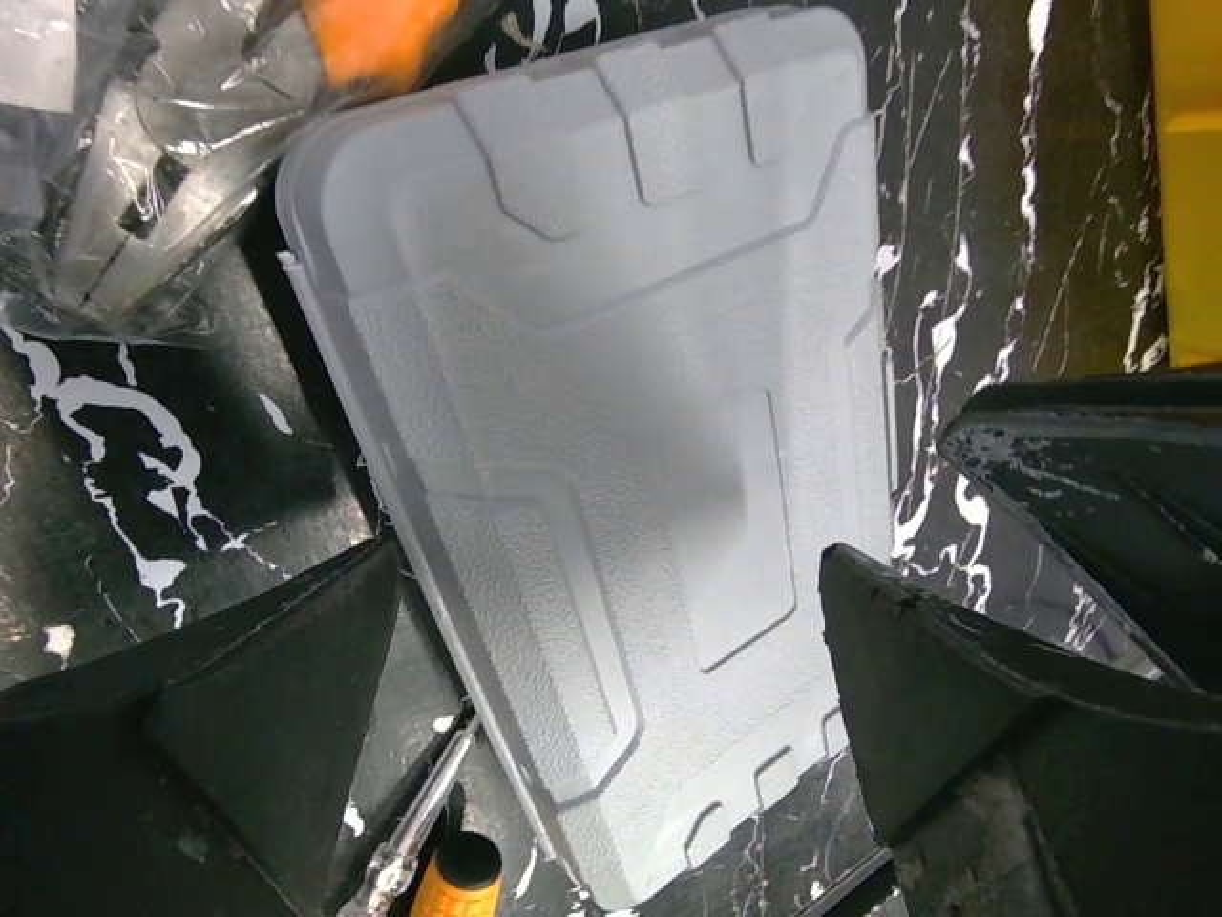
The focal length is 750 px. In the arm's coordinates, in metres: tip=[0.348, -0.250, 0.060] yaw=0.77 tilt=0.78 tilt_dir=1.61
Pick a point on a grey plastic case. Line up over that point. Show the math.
Grey plastic case: pixel (583, 272)
Going straight down, the gripper lands at: (604, 562)
Offset right in the image ~ -0.007 m
Offset up in the image ~ 0.056 m
Image right, in the arm's axes = (cos(yaw), sin(yaw)) = (cos(0.77), sin(0.77)) = (0.718, 0.696)
Image up, in the arm's axes = (-sin(yaw), cos(yaw)) = (-0.696, 0.718)
Move = offset right * image right + offset up * image up = -0.007 * (0.718, 0.696) + 0.056 * (-0.696, 0.718) = (-0.044, 0.035) m
Goal = tip + move = (0.348, -0.250) + (-0.044, 0.035) = (0.304, -0.215) m
Length of the move = sqrt((-0.044)**2 + 0.035**2) = 0.056 m
Lined up before the move (within 0.02 m)? 0.056 >= 0.02, so no
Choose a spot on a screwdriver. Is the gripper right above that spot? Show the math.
Screwdriver: pixel (396, 858)
Going straight down, the gripper lands at: (604, 562)
Offset right in the image ~ -0.036 m
Offset up in the image ~ -0.096 m
Image right, in the arm's axes = (cos(yaw), sin(yaw)) = (cos(0.77), sin(0.77)) = (0.718, 0.696)
Image up, in the arm's axes = (-sin(yaw), cos(yaw)) = (-0.696, 0.718)
Move = offset right * image right + offset up * image up = -0.036 * (0.718, 0.696) + (-0.096) * (-0.696, 0.718) = (0.041, -0.094) m
Goal = tip + move = (0.348, -0.250) + (0.041, -0.094) = (0.389, -0.344) m
Length of the move = sqrt(0.041**2 + (-0.094)**2) = 0.103 m
Lined up (within 0.02 m)? 0.103 >= 0.02, so no
